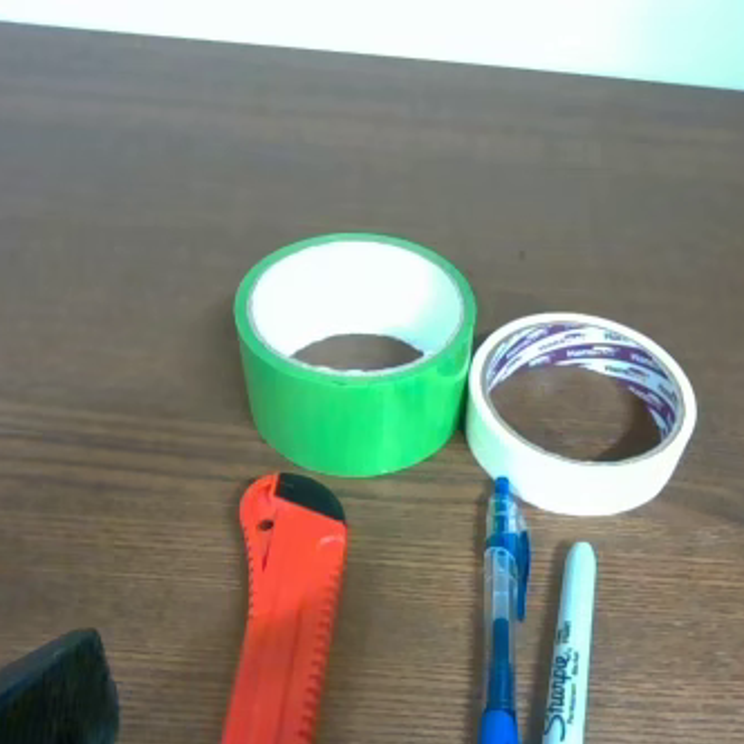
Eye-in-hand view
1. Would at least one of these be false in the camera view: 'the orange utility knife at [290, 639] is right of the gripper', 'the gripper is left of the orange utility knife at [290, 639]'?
yes
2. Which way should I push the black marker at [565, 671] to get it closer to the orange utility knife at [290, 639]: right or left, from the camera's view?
left
